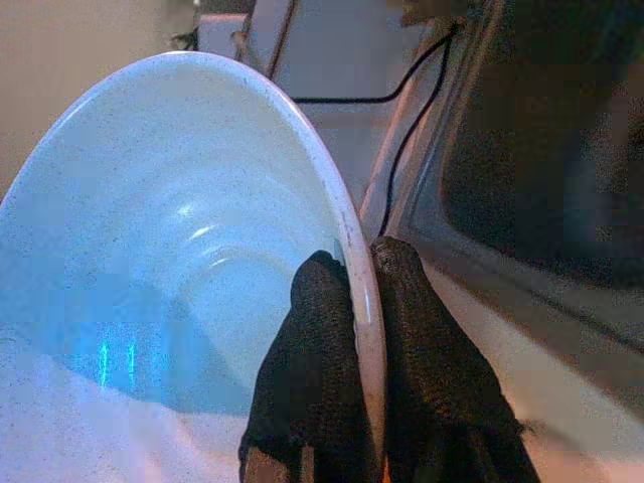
Pixel (208, 178) appears at a camera distance of 14 centimeters.
In this image, the depth of pixel (152, 343) is roughly 16 centimeters.
From where the picture was taken, pixel (400, 403) is about 6 centimeters away.
Pixel (475, 328) is at a depth of 26 centimeters.
The image puts pixel (36, 383) at a depth of 15 centimeters.
From the camera's viewpoint, the closer of pixel (233, 358) and pixel (562, 458) is pixel (233, 358).
Straight-line distance, pixel (233, 358) to pixel (475, 328): 18 centimeters.
The actual distance between pixel (400, 403) and pixel (208, 178) is close to 11 centimeters.
